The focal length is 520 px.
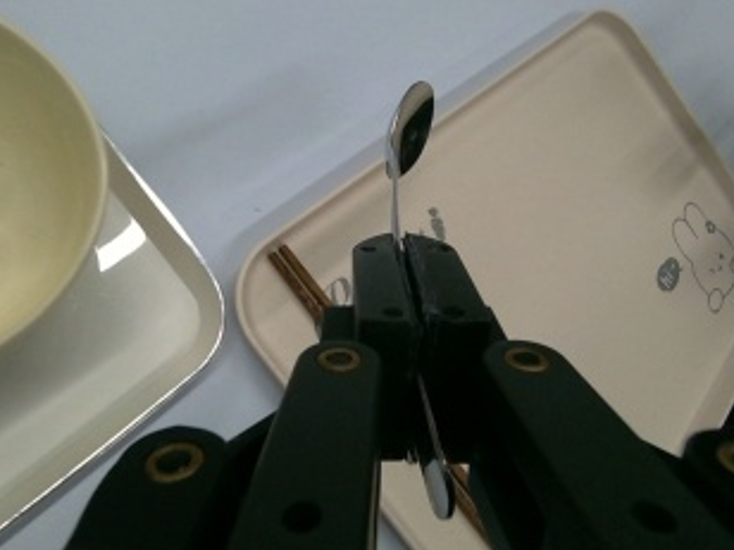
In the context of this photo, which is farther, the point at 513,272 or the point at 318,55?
the point at 513,272

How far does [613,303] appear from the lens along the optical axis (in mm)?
342

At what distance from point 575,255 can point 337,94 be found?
0.592 ft

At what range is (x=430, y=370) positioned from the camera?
0.083 meters

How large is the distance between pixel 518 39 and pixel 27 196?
318mm

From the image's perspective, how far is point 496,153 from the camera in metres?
0.324

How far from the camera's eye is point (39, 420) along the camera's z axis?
0.190 metres

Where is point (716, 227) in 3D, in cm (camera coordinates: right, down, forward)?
(27.1, -3.7, 40.9)

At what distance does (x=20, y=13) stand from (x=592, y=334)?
34.8 cm

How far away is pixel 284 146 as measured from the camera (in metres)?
0.264

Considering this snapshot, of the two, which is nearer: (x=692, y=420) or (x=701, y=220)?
(x=692, y=420)

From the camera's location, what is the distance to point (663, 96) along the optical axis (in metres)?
0.410

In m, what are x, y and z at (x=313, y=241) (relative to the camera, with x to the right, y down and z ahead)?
(-0.027, -0.016, 0.254)

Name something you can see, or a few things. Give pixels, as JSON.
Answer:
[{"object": "spoon", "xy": [411, 129]}]

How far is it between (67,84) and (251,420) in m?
0.148

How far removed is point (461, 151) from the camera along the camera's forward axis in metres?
0.310

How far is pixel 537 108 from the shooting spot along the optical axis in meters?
0.349

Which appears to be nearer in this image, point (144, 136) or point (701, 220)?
point (144, 136)
